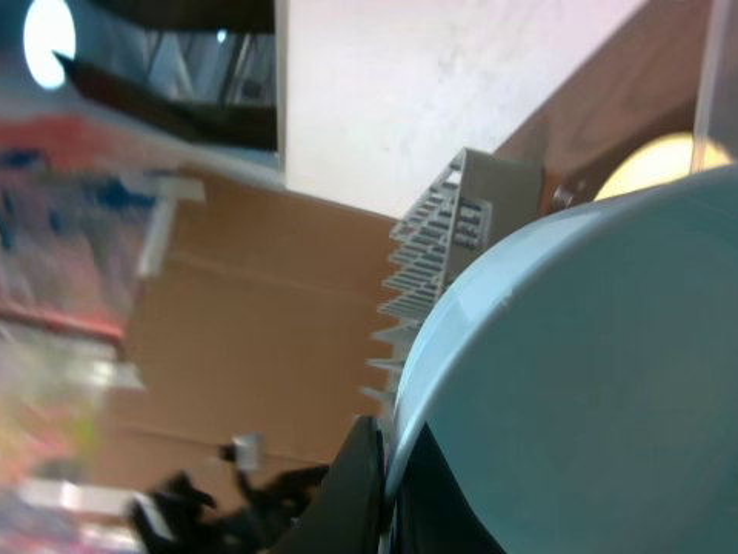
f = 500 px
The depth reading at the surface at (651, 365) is four inches.
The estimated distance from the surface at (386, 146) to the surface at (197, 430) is twenty-nine inches.
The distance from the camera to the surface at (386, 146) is thirty-five inches.
